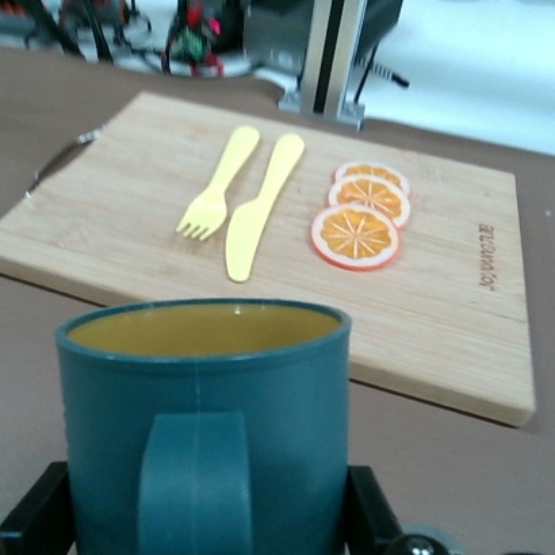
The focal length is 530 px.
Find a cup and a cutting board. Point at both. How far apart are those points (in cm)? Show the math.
Cup: pixel (207, 405), depth ≈ 10.8 cm
Cutting board: pixel (439, 337), depth ≈ 29.0 cm
Difference in the image plane ≈ 11.6 cm
Depth difference = 29.0 - 10.8 = 18.2 cm
Total distance = √(difference in the image plane² + depth difference²) = √(11.6² + 18.2²) = 21.6 cm
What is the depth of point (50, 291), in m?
0.315
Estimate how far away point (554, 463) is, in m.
0.258
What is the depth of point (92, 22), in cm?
61.6
